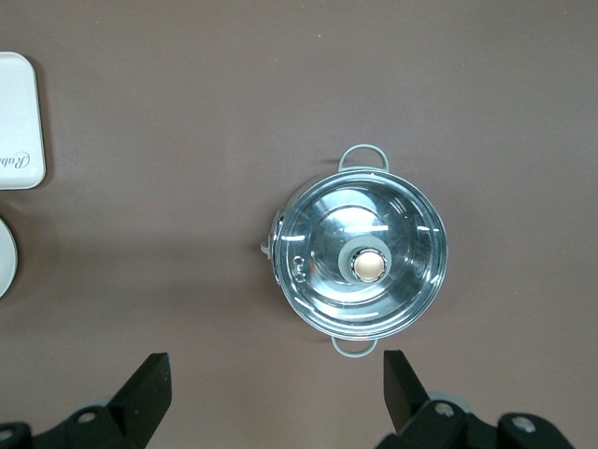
[INFO] point <345, 25> range from camera: 60 cm
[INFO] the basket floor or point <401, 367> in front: not in frame
[INFO] real distance the pot near <364, 264> to point <177, 71>: 44 cm
